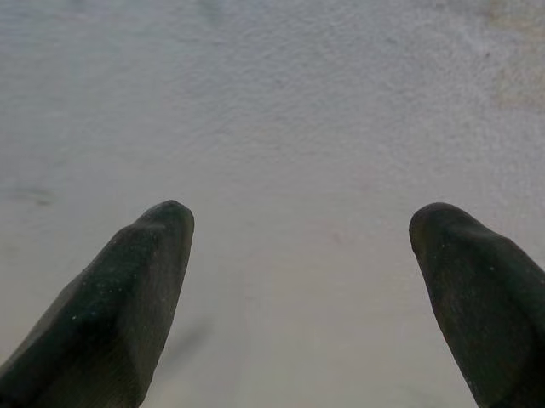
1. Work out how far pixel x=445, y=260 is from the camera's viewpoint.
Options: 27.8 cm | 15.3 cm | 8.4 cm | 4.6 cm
8.4 cm
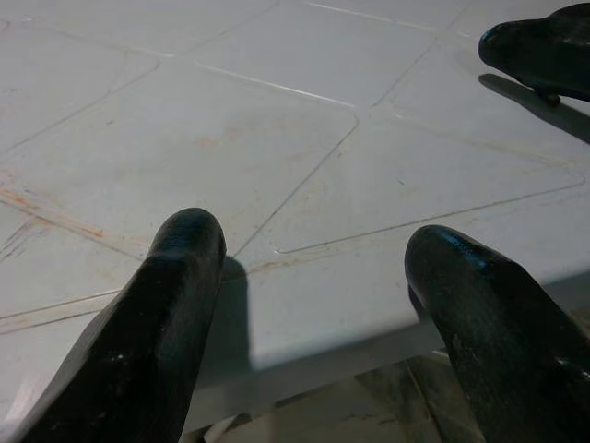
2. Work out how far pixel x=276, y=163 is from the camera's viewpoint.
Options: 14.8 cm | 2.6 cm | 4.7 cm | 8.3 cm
14.8 cm
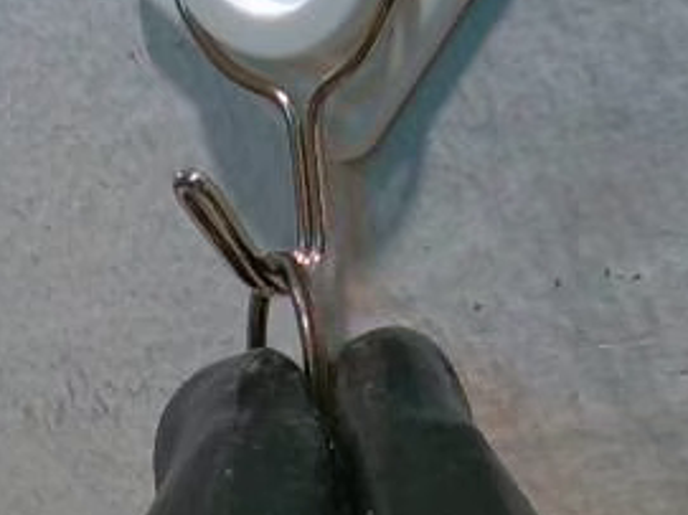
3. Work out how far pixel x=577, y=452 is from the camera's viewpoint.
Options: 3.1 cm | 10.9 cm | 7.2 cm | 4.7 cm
10.9 cm
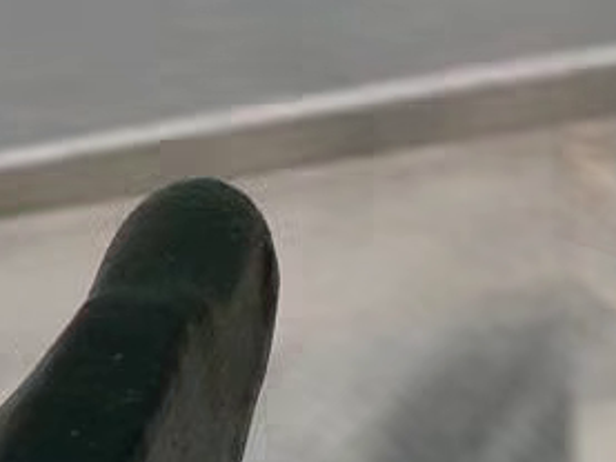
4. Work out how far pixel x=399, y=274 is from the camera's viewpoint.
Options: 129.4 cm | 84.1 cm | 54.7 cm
84.1 cm
